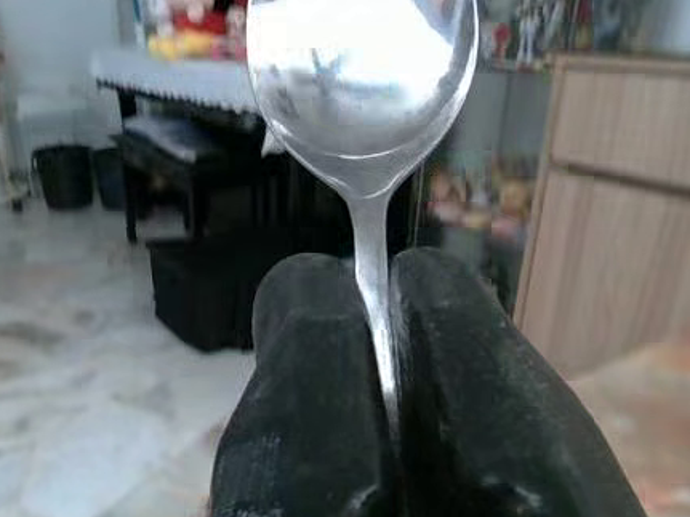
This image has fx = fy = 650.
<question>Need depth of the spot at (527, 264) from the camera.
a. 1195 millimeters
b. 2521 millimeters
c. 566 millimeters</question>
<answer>a</answer>
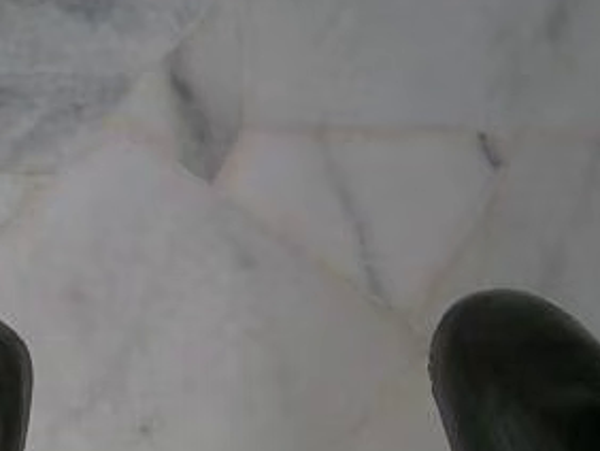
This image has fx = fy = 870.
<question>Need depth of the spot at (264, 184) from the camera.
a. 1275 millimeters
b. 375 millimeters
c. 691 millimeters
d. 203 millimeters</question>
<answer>c</answer>
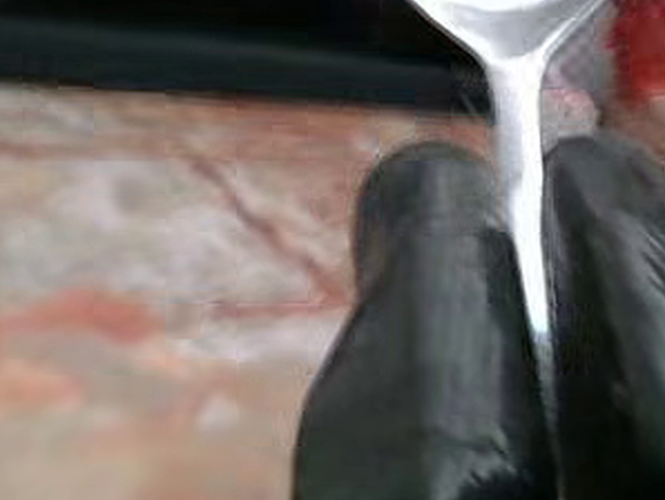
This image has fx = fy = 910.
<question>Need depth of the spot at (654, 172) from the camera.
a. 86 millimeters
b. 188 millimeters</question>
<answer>a</answer>
